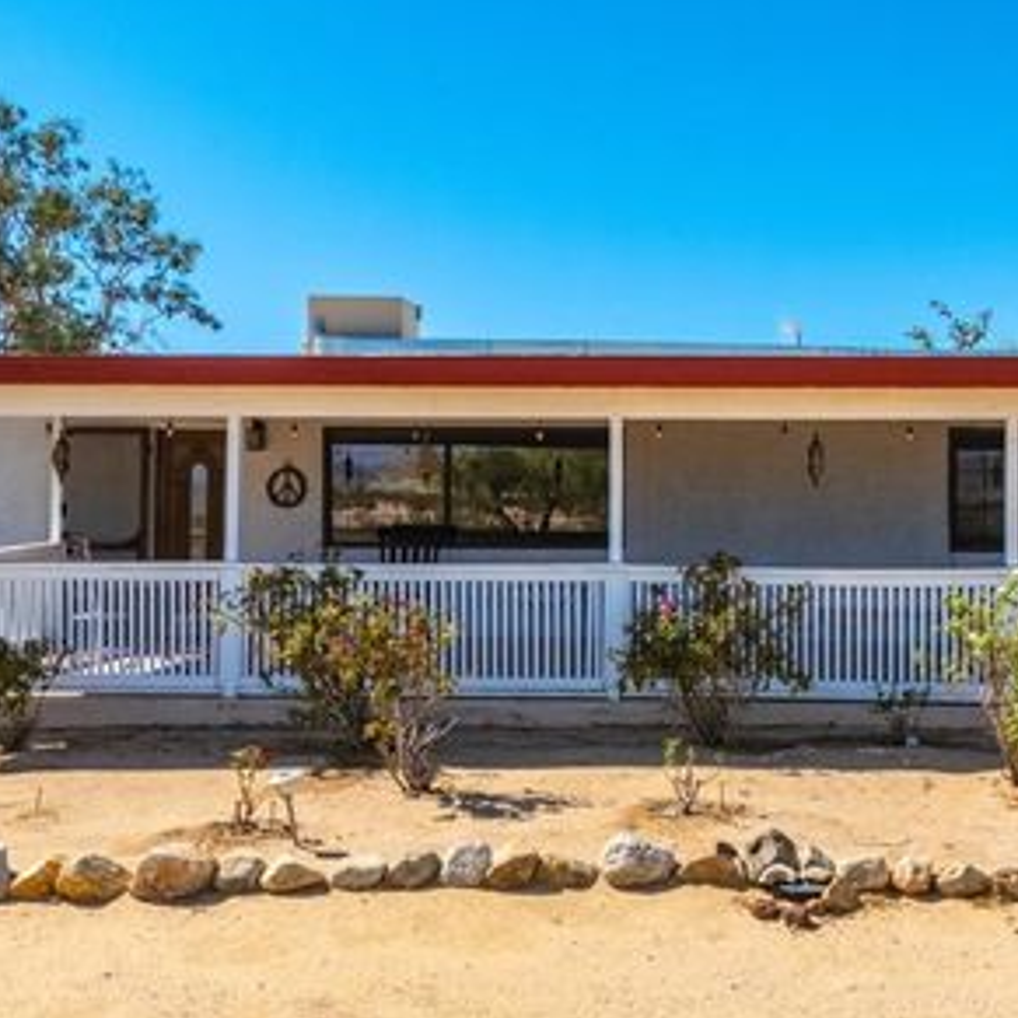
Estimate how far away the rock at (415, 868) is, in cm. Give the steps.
Edge pixels: (385, 874), (441, 868)
Actual size ≈ 25.9 cm
Size in the image = √((441 − 385)² + (874 − 868)²) = 56 px
Focal length ≈ 1210 px
Depth = focal length × actual size ÷ size in the image = 1210 × 25.9 ÷ 56 = 559.6 cm
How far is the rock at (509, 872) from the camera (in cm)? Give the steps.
Edge pixels: (487, 870), (537, 870)
Actual size ≈ 22.8 cm
Size in the image = 537 − 487 = 50 px
Depth = focal length × actual size ÷ size in the image = 1210 × 22.8 ÷ 50 = 551.8 cm
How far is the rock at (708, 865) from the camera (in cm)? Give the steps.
Edge pixels: (679, 874), (746, 880)
Actual size ≈ 31.5 cm
Size in the image = √((746 − 679)² + (880 − 874)²) = 67 px
Depth = focal length × actual size ÷ size in the image = 1210 × 31.5 ÷ 67 = 568.9 cm
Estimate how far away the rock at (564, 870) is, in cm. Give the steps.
Edge pixels: (535, 870), (597, 879)
Actual size ≈ 28.5 cm
Size in the image = √((597 − 535)² + (879 − 870)²) = 63 px
Depth = focal length × actual size ÷ size in the image = 1210 × 28.5 ÷ 63 = 547.4 cm
